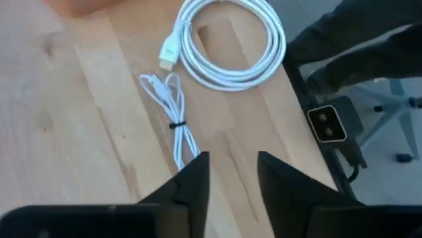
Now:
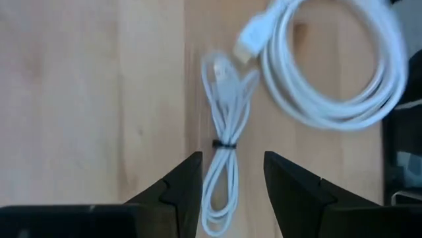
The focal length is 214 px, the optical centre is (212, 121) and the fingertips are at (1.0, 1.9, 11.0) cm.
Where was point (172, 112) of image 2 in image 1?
[138, 116]
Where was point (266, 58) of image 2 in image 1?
[184, 61]
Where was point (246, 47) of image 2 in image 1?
[166, 60]
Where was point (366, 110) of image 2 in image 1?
[268, 64]
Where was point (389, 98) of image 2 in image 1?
[279, 51]
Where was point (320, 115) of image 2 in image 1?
[237, 81]
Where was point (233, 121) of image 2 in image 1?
[175, 108]
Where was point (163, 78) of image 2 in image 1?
[124, 98]
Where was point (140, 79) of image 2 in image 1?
[110, 105]
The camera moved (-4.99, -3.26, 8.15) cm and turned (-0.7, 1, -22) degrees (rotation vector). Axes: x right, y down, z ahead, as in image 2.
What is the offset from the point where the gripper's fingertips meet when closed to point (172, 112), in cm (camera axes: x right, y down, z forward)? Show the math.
Same point in image 1: (138, 116)
Lens distortion: small
Corrected for the turn = (138, 116) rotated by (0.7, -1, 22) degrees = (142, 85)
Disparity in x = 142 − 172 = -30 px
Pixels from centre = 142 − 212 = -70 px
Depth = (focal length × move right − pixels from centre × move ahead) ÷ disparity = (214 × (-4.99) − (-70) × 8.15) ÷ (-30) = (-1067.86 − (-570.5)) ÷ (-30) = -497.36 ÷ (-30) = 16.6 cm
Right of the camera = (x − centre x) × depth ÷ focal length = (172 − 212) × 16.6 ÷ 214 = -3.1 cm
Down from the camera = (y − centre y) × depth ÷ focal length = (112 − 121) × 16.6 ÷ 214 = -0.7 cm
From the fingertips = (right, down, depth) − fingertips = (-3.1, -0.7, 16.6) − (1.0, 1.9, 11.0) = (-4.1, -2.6, 5.6) cm
Is that point where the fingertips would close? no
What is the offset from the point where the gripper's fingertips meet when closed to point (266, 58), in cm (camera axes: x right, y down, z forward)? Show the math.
Same point in image 1: (184, 61)
Lens distortion: small
Corrected for the turn = (184, 61) rotated by (0.7, -1, 22) degrees = (205, 51)
Disparity in x = 205 − 266 = -61 px
Pixels from centre = 205 − 212 = -7 px
Depth = (focal length × move right − pixels from centre × move ahead) ÷ disparity = (214 × (-4.99) − (-7) × 8.15) ÷ (-61) = (-1067.86 − (-57.05)) ÷ (-61) = -1010.81 ÷ (-61) = 16.6 cm
Right of the camera = (x − centre x) × depth ÷ focal length = (266 − 212) × 16.6 ÷ 214 = 4.2 cm
Down from the camera = (y − centre y) × depth ÷ focal length = (58 − 121) × 16.6 ÷ 214 = -4.9 cm
From the fingertips = (right, down, depth) − fingertips = (4.2, -4.9, 16.6) − (1.0, 1.9, 11.0) = (3.2, -6.8, 5.6) cm
Is that point where the fingertips would close? no
